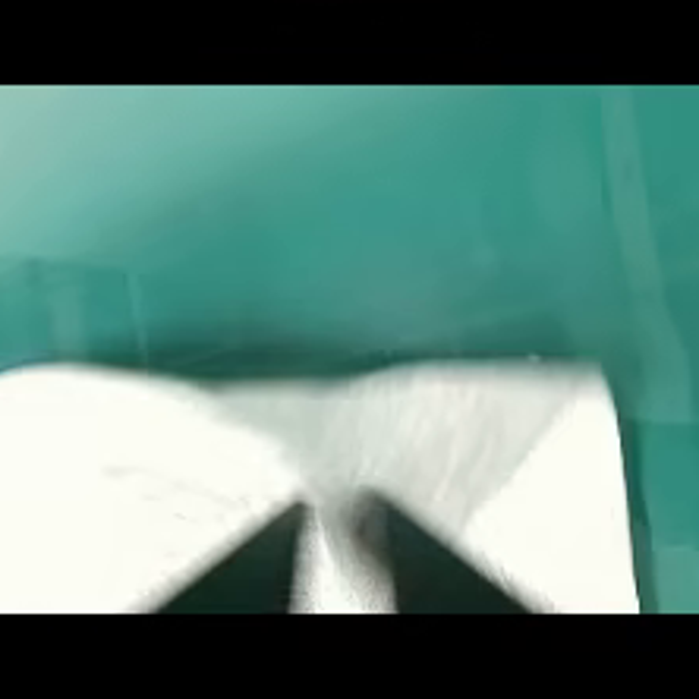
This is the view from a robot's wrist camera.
1. How far from the camera would you say the spot at pixel (237,574) is, in m?
0.118 metres
2. Quick one: depth of the spot at pixel (492,580), in m?
0.116 metres
3. For this image, determine the depth of the spot at pixel (259,571). (in m)
0.119 metres
4. Estimate the distance from the camera to the spot at pixel (247,571). (in m)
0.119 metres
5. What distance separates the spot at pixel (250,587) from the camera, in m?
0.113 metres
6. What is the distance between the camera and the spot at pixel (483,577), in m?
0.117 metres
7. Length of the straight line joining the spot at pixel (492,580) and the spot at pixel (247,571), in m?
0.040 metres
